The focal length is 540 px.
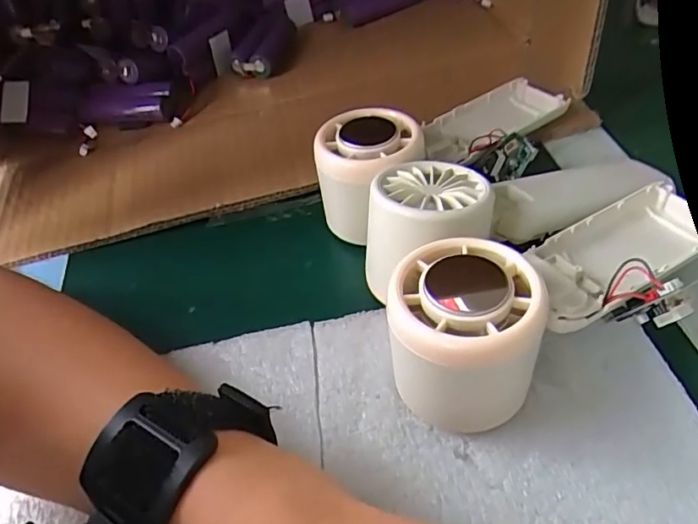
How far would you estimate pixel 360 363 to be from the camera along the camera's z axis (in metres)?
0.237

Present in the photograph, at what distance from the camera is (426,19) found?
1.527ft

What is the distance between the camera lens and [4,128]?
0.387m

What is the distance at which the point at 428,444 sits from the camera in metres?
0.212

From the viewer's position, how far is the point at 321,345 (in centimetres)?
24.8

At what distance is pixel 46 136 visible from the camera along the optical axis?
388 millimetres

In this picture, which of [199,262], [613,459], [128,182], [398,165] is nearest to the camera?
[613,459]

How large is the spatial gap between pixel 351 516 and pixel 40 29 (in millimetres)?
421

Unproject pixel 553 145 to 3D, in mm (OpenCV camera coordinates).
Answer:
(129, -73, 340)

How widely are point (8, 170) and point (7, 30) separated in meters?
0.114

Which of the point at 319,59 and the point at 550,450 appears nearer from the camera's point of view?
the point at 550,450

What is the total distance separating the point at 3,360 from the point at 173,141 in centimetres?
21.3

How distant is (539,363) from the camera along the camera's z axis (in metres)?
0.222

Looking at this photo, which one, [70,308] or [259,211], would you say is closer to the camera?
[70,308]

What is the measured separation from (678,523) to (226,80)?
393 millimetres

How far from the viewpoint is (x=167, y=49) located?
0.401 meters

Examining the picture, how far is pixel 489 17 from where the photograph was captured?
0.451 m

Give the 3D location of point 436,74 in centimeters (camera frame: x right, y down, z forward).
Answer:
(7.1, -15.1, 43.7)

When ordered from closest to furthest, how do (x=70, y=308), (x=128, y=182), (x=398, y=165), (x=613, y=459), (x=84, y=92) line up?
1. (x=613, y=459)
2. (x=70, y=308)
3. (x=398, y=165)
4. (x=128, y=182)
5. (x=84, y=92)

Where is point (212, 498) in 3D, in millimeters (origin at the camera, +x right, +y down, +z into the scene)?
(-37, 65, 148)

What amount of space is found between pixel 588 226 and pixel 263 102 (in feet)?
0.817

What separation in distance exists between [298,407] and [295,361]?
2.4 centimetres

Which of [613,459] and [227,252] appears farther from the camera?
[227,252]
